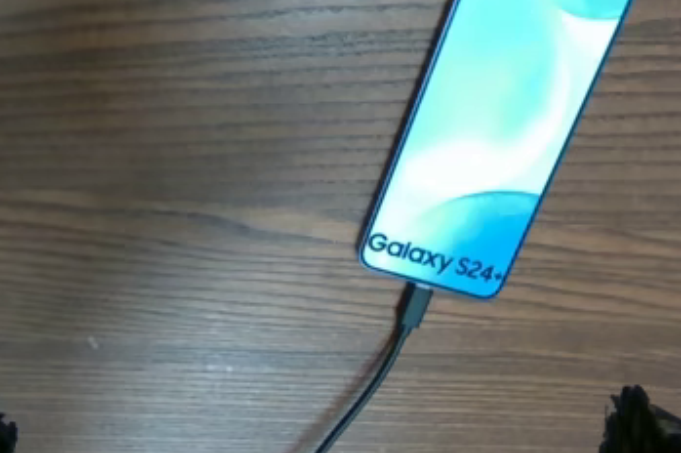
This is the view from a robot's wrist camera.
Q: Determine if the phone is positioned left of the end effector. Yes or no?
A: no
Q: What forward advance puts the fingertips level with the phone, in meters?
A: 0.206
